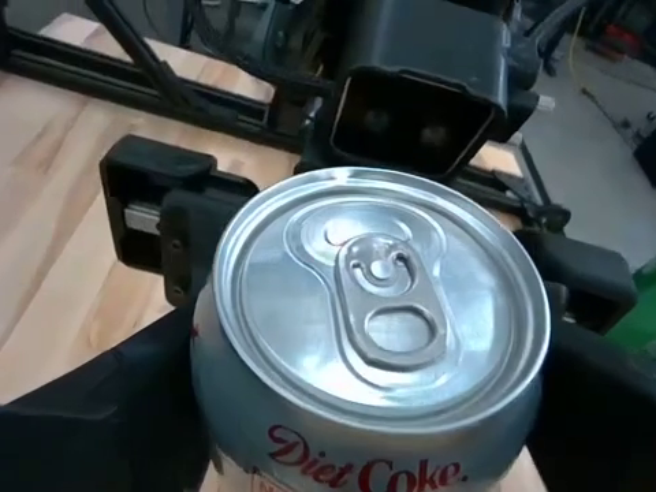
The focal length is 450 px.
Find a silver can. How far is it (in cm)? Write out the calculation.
Pixel: (372, 316)
Endpoints: (196, 330), (548, 330)
Span in the image = 548 - 196 = 352 px
Physical span ≈ 5.7 cm
Distance = focal length × physical span / span in the image = 450 × 5.7 / 352 = 7.3 cm
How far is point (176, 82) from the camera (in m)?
0.56
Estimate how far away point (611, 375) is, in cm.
6.6
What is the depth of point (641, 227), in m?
2.51
